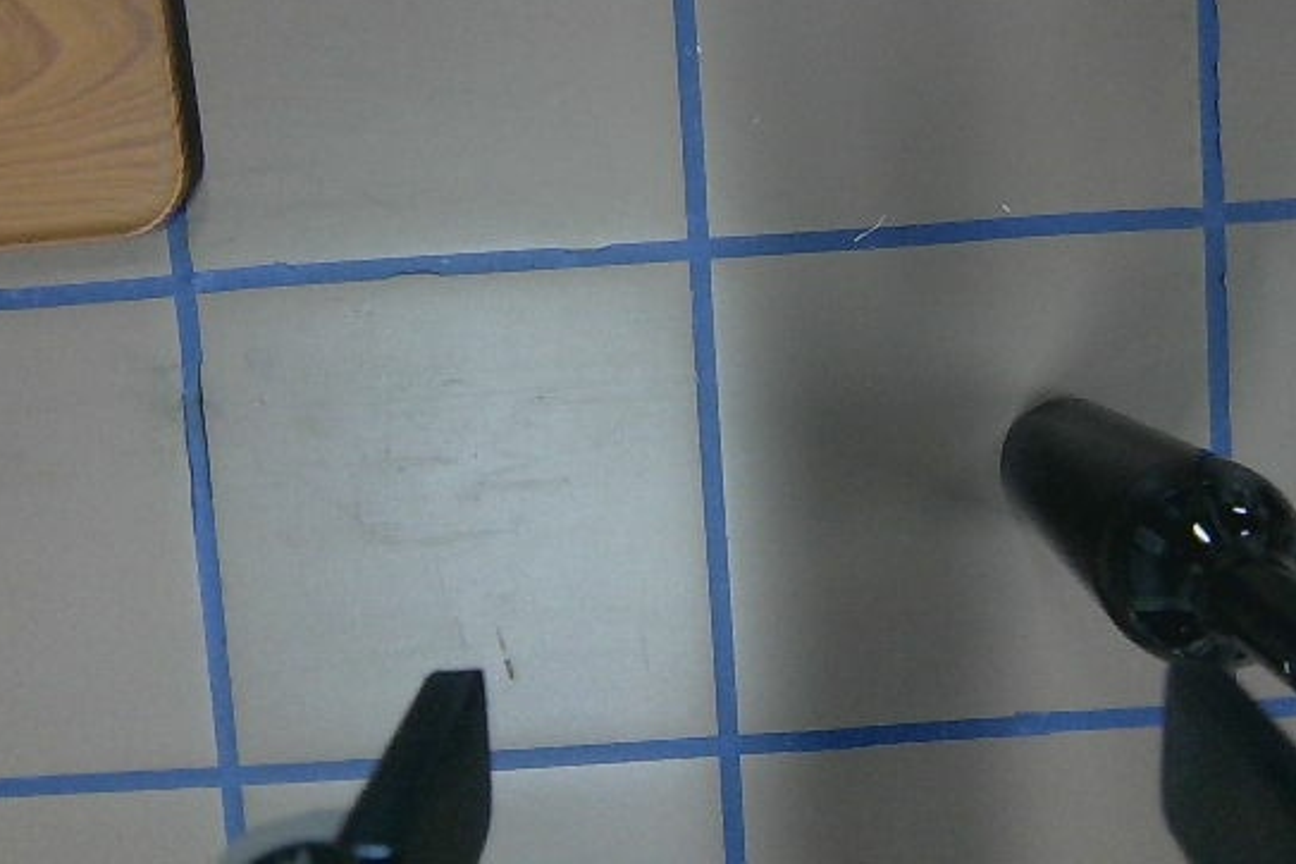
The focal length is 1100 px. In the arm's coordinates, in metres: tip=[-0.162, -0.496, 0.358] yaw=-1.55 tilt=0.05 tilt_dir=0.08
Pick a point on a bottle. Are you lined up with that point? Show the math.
Bottle: at (1189, 547)
Where the gripper would land: (761, 376)
Gap right in the picture ≈ 0.131 m
Gap up in the picture ≈ -0.034 m
Picture right, in the arm's axes = (cos(yaw), sin(yaw)) = (cos(-1.55), sin(-1.55)) = (0.021, -1.000)
Picture up, in the arm's axes = (-sin(yaw), cos(yaw)) = (1.000, 0.021)
Move = gap right × picture right + gap up × picture up = 0.131 × (0.021, -1.000) + (-0.034) × (1.000, 0.021) = (-0.031, -0.132) m
Goal = tip + move = (-0.162, -0.496) + (-0.031, -0.132) = (-0.193, -0.628) m
Length of the move = √((-0.031)² + (-0.132)²) = 0.136 m
Lined up (within 0.02 m)? 0.136 ≥ 0.02, so no
